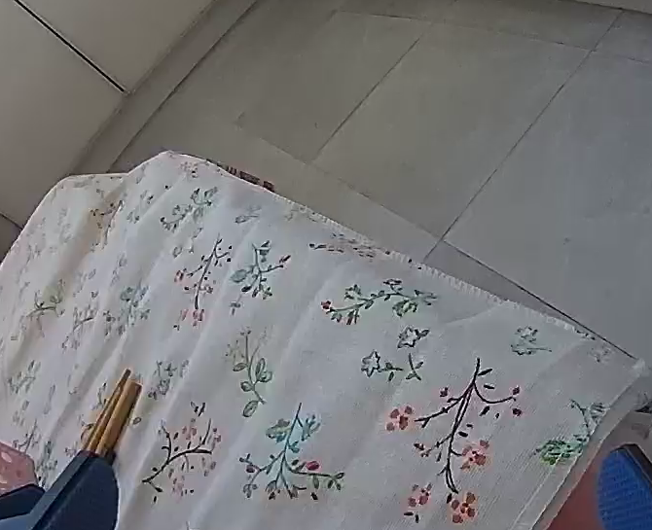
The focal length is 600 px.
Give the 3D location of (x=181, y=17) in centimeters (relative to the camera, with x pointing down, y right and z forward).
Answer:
(-58.6, -34.5, 130.5)

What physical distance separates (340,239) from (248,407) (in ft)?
0.329

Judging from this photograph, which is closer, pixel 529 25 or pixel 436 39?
pixel 529 25

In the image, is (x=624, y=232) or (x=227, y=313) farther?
(x=624, y=232)

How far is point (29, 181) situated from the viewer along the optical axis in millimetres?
1272

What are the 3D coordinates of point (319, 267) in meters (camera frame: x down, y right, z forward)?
(0.001, -0.003, 0.295)

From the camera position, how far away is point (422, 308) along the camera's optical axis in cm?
24.6

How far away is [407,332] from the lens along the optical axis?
0.239 meters

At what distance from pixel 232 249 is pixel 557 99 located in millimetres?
451

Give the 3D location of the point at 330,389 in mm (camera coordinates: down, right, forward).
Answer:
(52, 2, 247)

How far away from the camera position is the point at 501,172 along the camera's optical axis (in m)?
0.617

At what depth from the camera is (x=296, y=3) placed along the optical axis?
4.037ft

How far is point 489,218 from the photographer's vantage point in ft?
1.958

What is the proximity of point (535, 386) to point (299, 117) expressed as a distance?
31.83 inches

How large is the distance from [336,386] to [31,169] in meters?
1.261

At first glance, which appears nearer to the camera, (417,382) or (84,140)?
(417,382)

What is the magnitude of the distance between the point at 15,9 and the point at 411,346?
4.144 feet

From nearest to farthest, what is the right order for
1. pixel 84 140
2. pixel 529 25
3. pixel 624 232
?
pixel 624 232 < pixel 529 25 < pixel 84 140

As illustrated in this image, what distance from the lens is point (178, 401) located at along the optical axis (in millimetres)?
310

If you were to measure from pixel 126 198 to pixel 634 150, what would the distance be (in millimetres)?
480

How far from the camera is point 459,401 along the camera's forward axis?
207mm

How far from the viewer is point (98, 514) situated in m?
0.097

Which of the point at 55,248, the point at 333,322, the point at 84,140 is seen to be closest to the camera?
the point at 333,322
